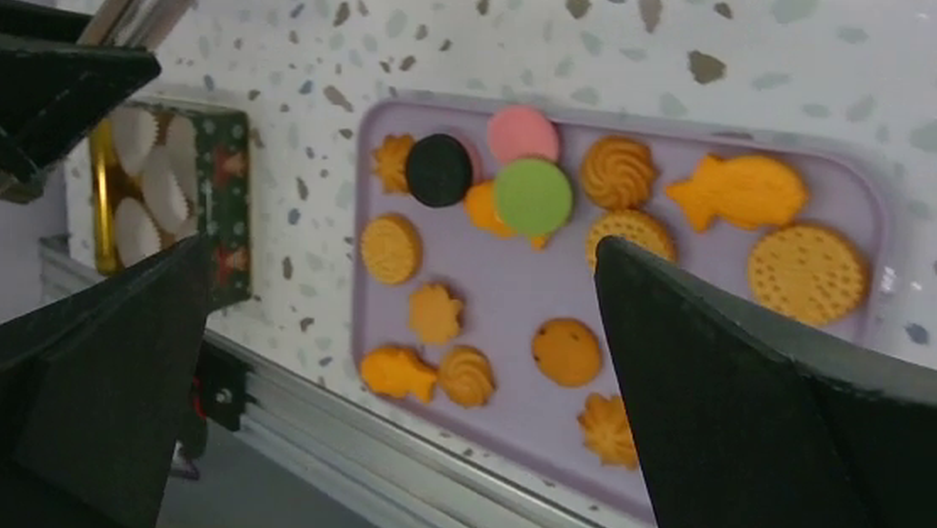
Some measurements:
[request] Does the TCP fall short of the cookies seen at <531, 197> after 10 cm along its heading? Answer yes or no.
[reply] Yes.
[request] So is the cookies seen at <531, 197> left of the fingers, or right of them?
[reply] Right.
